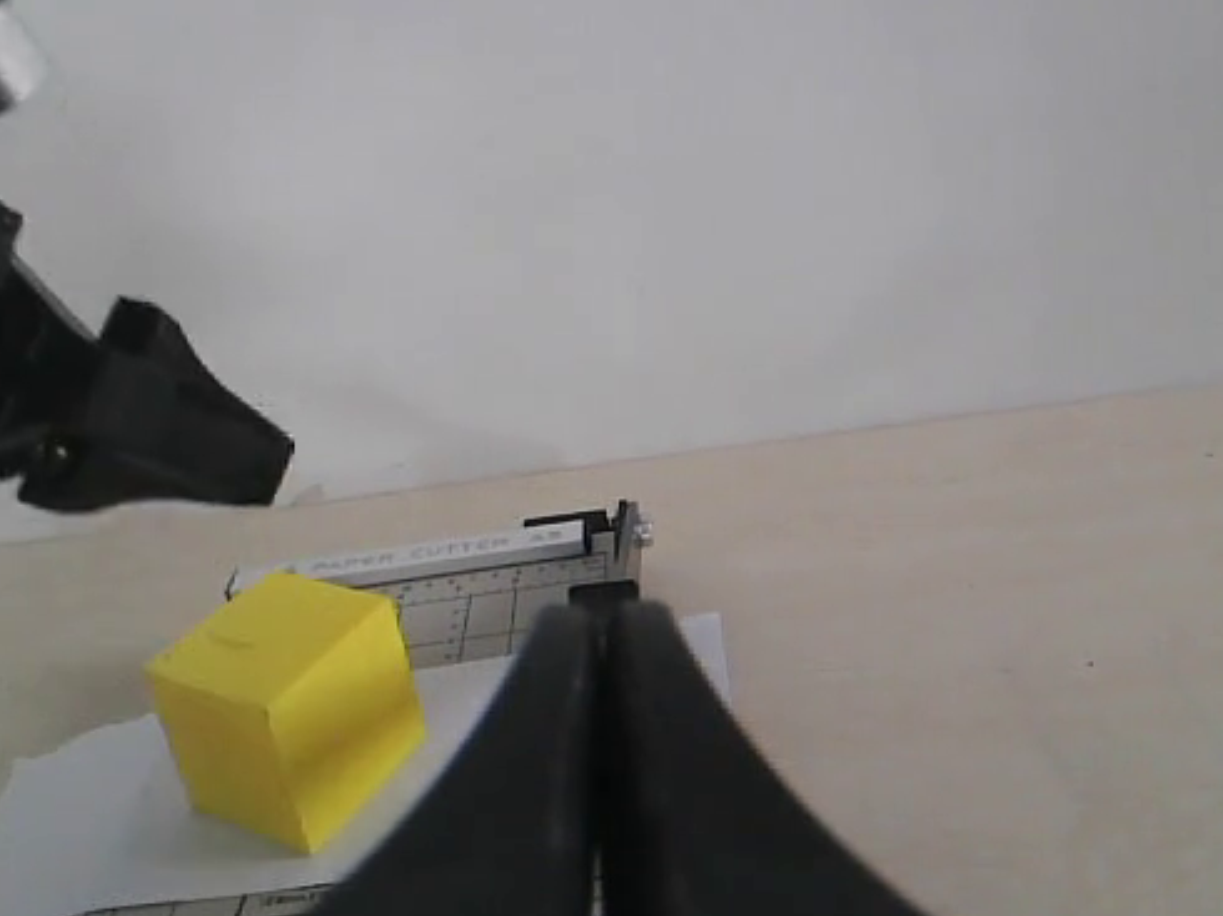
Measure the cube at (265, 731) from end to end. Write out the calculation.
Actual span ≈ 9.1 cm
Endpoints: (188, 790), (398, 630)
Span in pixels = √((398 - 188)² + (790 - 630)²) = 264 px
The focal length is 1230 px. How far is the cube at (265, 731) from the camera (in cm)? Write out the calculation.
Distance from the camera = focal length · actual span / span in pixels = 1230 · 9.1 / 264 = 42.4 cm
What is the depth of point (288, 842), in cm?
41.5
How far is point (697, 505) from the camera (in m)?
0.647
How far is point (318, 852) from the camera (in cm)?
41.1
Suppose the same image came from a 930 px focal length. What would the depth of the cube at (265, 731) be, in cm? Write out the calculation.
Distance from the camera = focal length · actual span / span in pixels = 930 · 9.1 / 264 = 32.1 cm
